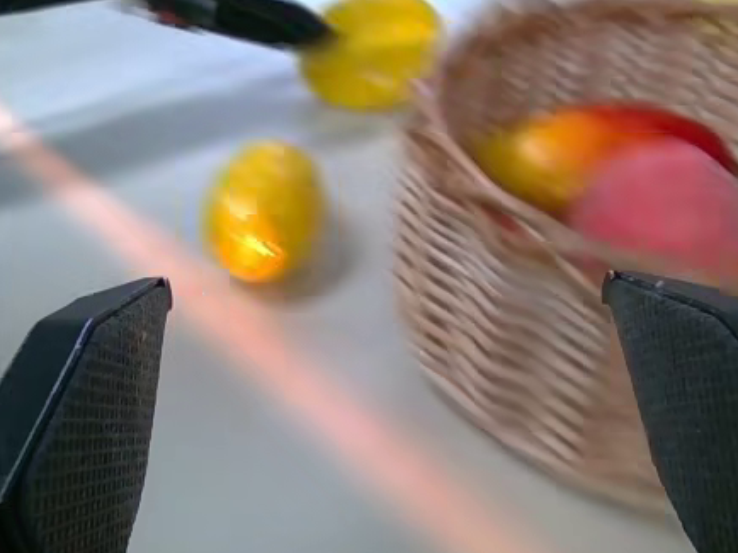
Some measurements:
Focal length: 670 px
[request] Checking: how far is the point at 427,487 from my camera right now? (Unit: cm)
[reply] 23.2
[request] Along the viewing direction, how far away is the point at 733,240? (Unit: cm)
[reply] 24.6
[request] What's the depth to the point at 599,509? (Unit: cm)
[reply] 22.5
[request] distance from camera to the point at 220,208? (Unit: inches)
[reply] 11.6
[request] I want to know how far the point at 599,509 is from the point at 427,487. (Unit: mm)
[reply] 56
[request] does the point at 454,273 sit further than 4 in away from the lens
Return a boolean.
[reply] true
